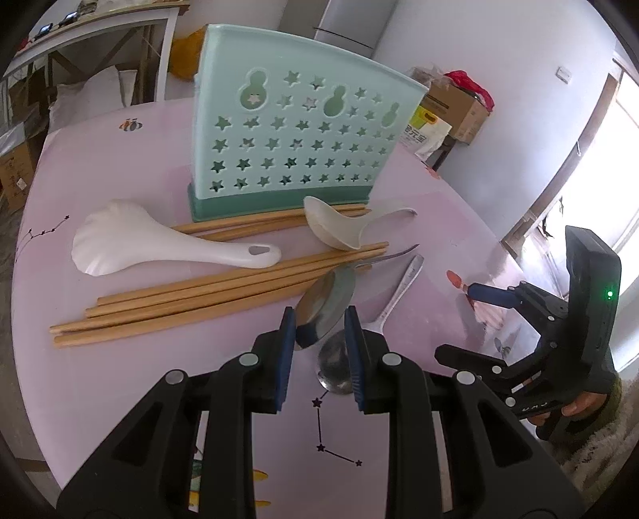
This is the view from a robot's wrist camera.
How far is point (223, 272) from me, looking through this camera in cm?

15.0 cm.

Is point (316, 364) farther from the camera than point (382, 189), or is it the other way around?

Point (382, 189).

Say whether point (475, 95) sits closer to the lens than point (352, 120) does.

No.

